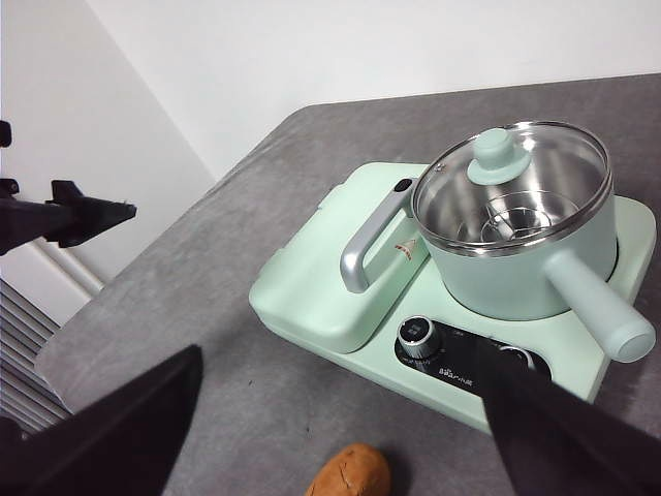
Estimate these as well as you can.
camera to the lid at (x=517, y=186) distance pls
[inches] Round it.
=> 15 inches.
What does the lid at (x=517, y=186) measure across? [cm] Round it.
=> 10 centimeters.
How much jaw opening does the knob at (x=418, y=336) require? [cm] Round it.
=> 3 centimeters.
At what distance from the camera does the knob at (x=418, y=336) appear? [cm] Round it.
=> 40 centimeters.
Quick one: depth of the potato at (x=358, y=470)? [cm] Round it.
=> 37 centimeters.
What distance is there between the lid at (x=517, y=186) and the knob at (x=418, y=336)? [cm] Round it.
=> 15 centimeters.
